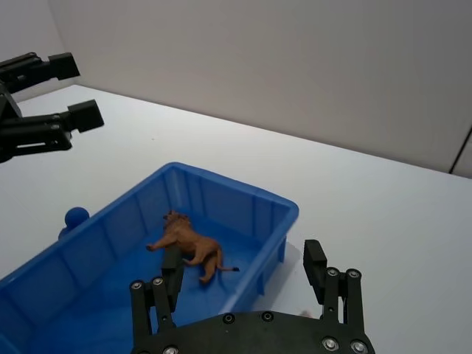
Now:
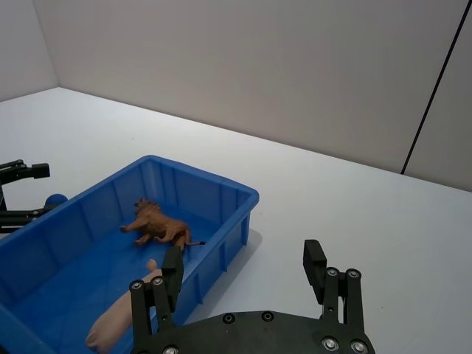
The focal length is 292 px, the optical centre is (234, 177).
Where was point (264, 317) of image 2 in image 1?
on the gripper
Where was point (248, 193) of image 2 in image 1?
[286, 207]
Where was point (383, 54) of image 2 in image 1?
[434, 39]
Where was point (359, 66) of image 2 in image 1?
[404, 54]
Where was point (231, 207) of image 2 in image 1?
[266, 220]
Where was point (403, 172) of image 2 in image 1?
[451, 172]
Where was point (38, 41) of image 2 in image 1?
[53, 38]
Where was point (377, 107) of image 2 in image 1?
[424, 100]
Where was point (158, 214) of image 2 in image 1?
[186, 228]
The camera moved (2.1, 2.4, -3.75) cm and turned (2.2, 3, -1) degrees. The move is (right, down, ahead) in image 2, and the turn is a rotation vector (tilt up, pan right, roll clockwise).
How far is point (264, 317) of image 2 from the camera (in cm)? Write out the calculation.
Match in image 1: it moves with the camera, so can't triangulate
Depth ≈ 11.2 cm
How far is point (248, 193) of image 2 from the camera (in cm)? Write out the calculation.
Match in image 1: (286, 207)
Lens distortion: small
Corrected for the turn = (286, 207) rotated by (-2.2, -3, 1) degrees = (270, 219)
Parallax in y = 219 - 193 = 26 px
Pixels from centre = 219 - 177 = 42 px
Depth = (focal length * move down - pixels from centre * move ahead) / parallax = (292 * 2.4 - 42 * (-3.75)) / 26 = (700.8 - (-157.5)) / 26 = 858.3 / 26 = 33.0 cm
